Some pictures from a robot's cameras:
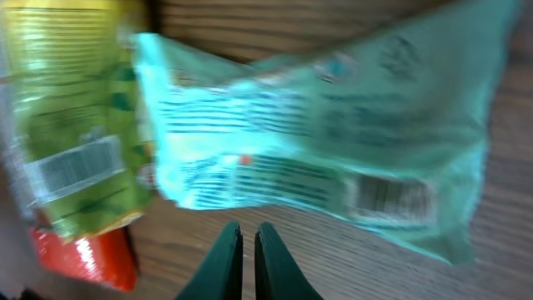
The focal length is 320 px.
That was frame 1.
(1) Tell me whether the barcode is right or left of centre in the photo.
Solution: Left.
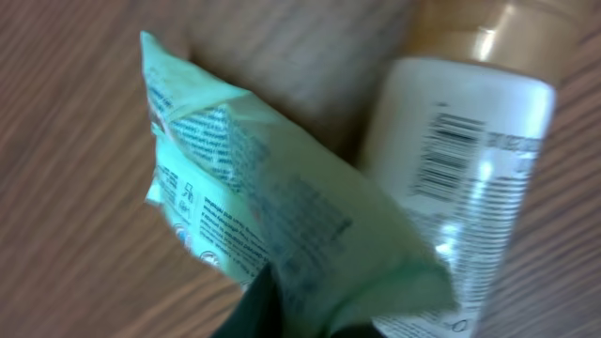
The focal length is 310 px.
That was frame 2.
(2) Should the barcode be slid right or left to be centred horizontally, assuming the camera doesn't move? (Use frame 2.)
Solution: Left.
